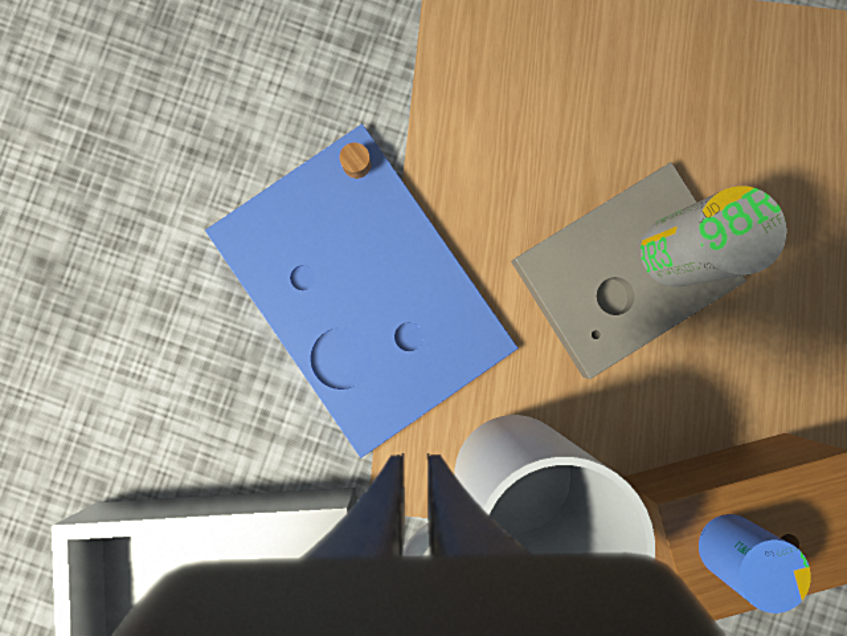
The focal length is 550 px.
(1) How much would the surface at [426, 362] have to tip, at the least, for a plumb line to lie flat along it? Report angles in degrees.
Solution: Roughly 90°
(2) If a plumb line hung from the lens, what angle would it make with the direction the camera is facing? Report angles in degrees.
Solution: Roughly 2°
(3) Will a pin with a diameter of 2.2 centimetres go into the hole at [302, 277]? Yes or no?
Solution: No
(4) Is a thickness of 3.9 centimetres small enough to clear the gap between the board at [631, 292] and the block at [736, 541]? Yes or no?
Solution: Yes
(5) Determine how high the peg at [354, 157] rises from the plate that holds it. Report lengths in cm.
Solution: Roughly 1.2 centimetres
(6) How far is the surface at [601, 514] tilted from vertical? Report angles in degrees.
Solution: Roughly 0°
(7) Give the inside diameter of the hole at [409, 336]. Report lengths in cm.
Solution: Roughly 1.6 centimetres
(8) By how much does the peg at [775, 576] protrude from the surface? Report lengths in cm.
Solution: Roughly 3.3 centimetres
